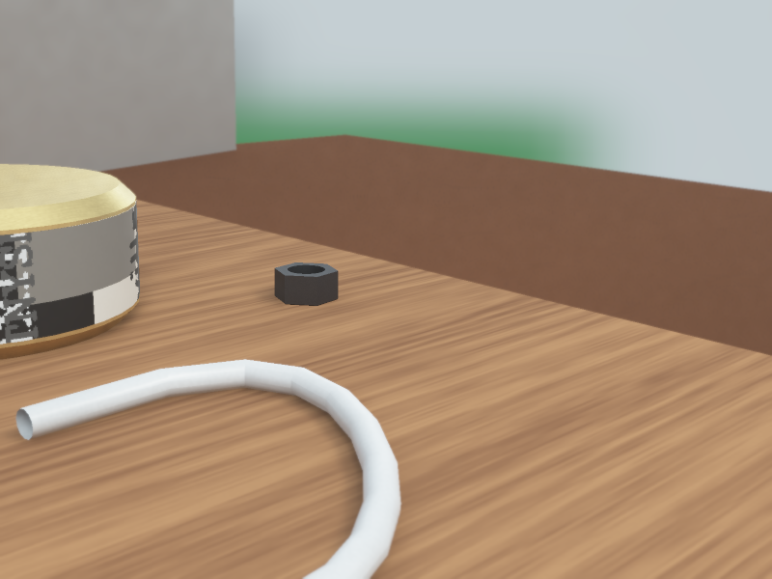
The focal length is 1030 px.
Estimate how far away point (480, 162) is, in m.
5.308
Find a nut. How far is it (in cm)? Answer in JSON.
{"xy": [306, 284], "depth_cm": 28.6}
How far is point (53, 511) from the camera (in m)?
0.166
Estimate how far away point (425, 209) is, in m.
3.946
